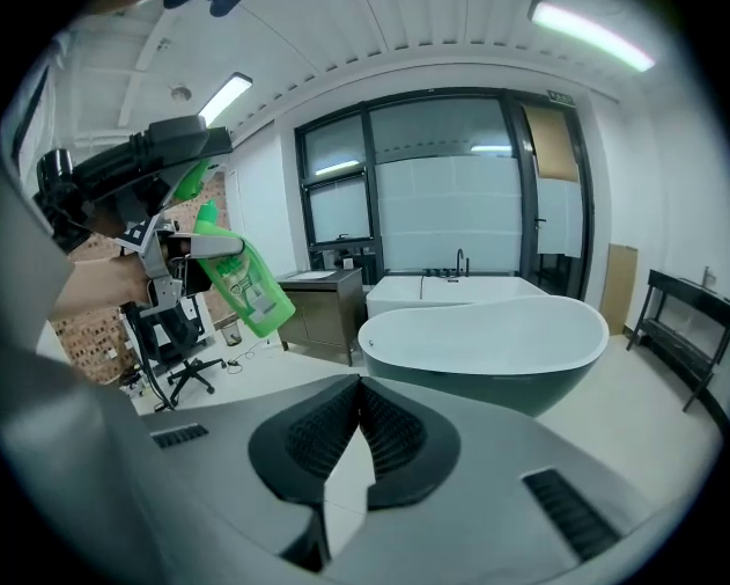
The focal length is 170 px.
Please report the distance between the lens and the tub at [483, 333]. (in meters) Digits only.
0.97
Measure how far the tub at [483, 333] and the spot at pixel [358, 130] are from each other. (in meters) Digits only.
2.33
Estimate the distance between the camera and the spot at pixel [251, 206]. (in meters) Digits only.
1.98
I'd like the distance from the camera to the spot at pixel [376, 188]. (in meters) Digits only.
1.70
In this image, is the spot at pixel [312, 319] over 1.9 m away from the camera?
no
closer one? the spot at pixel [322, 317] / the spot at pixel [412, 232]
spot at pixel [322, 317]
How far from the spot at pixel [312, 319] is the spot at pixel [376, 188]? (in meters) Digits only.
1.47
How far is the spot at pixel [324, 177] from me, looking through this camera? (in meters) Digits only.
1.78
